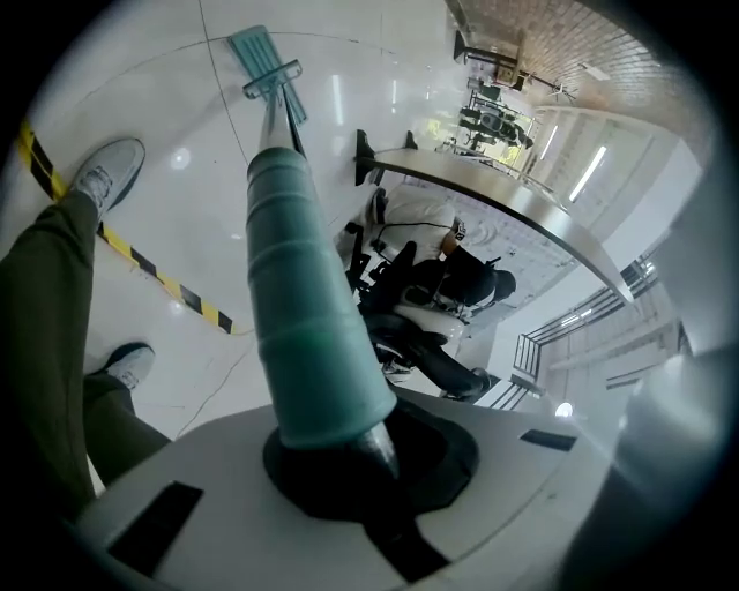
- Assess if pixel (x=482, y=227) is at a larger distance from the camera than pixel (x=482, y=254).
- nope
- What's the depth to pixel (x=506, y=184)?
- 75.4 centimetres or so.
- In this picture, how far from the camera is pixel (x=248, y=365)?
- 67.5 centimetres, roughly.
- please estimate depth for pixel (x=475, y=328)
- 241.7 centimetres or so.
